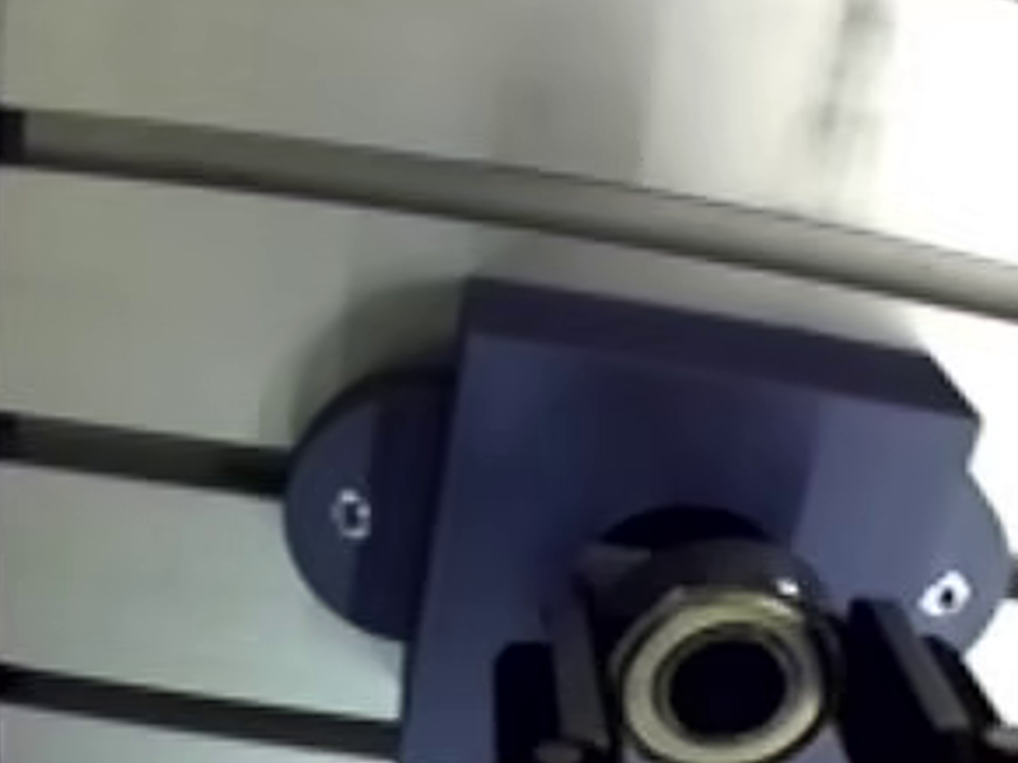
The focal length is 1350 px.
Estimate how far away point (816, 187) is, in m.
0.190
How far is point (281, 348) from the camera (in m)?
0.203
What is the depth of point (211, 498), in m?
0.215
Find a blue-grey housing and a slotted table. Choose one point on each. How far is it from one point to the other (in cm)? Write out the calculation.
Blue-grey housing: at (589, 467), depth ≈ 18.6 cm
Slotted table: at (519, 103), depth ≈ 18.4 cm
Difference in the image plane ≈ 5.3 cm
Depth difference = 18.6 - 18.4 = 0.2 cm
Straight-line distance = √(difference in the image plane² + depth difference²) = √(5.3² + 0.2²) = 5.3 cm
